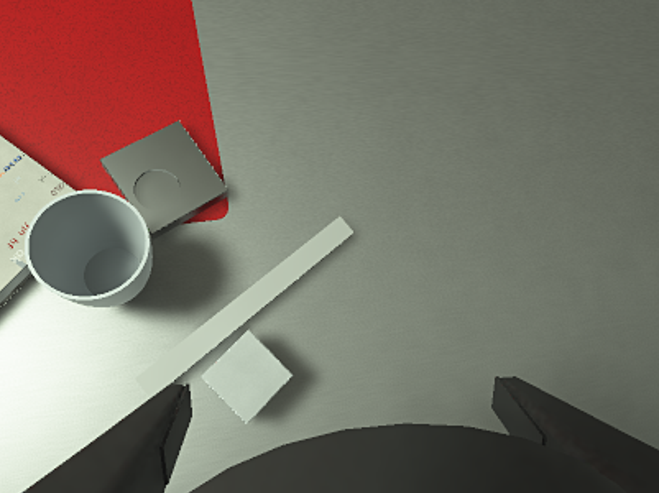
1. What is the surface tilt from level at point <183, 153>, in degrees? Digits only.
0
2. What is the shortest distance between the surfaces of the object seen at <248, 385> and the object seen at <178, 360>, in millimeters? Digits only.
6
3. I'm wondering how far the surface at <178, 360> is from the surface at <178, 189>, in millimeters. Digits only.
123
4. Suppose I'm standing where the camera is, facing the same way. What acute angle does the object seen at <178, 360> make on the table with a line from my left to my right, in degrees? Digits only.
42
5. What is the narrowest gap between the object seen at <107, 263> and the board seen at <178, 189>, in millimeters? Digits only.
12
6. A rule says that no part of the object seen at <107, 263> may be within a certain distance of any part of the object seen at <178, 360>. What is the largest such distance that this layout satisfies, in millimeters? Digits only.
43
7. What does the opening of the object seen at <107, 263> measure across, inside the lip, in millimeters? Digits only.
58
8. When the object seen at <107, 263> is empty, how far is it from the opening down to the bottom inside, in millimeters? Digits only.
76
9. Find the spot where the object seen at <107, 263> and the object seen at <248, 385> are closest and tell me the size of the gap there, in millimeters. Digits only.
64
